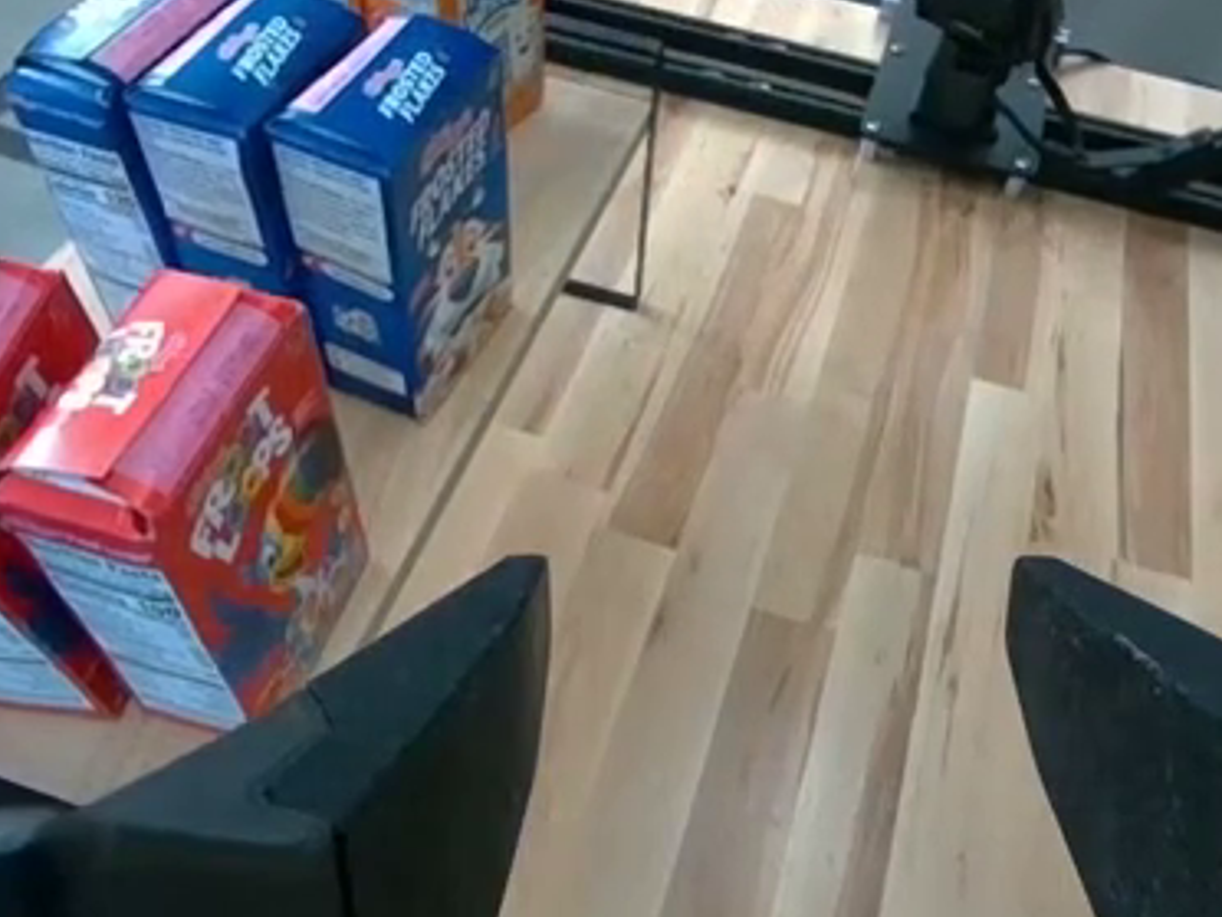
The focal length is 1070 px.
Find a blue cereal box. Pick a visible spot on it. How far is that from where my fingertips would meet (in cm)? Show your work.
Where the fingertips would meet: pixel (795, 608), depth: about 11.0 cm
Blue cereal box: pixel (395, 133), depth: about 31.3 cm
Forward = object depth - fingertip depth = 31.3 - 11.0 = 20.3 cm
Right of the fingertips: about -9.9 cm
Down from the fingertips: about -10.4 cm
Straight-line distance = sqrt(forward^2 + right^2 + down^2) = sqrt(20.3^2 + (-9.9)^2 + (-10.4)^2) = 24.9 cm
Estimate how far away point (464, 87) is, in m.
0.337
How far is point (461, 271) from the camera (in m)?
0.379
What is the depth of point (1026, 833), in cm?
47.4
